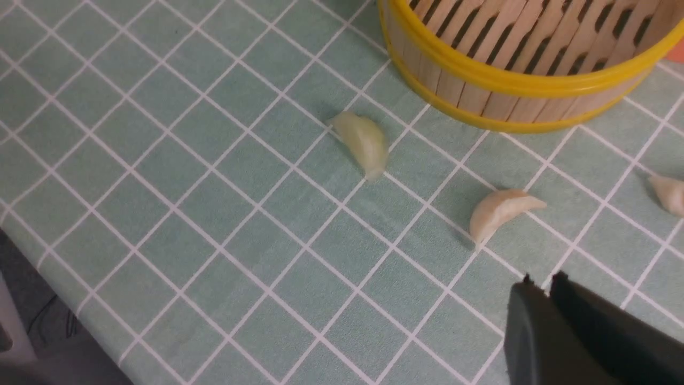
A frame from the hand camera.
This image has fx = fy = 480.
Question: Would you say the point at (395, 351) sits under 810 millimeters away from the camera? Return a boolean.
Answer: True

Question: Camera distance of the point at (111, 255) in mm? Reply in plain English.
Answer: It's 359 millimeters away.

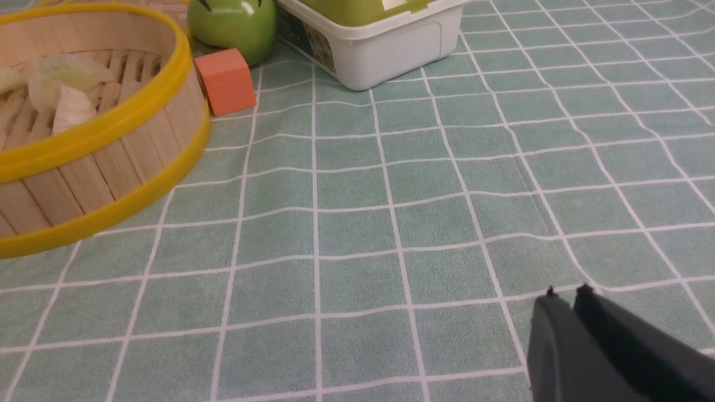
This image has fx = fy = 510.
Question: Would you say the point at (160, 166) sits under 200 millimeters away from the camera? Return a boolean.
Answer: False

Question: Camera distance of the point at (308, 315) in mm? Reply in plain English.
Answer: It's 262 millimeters away.

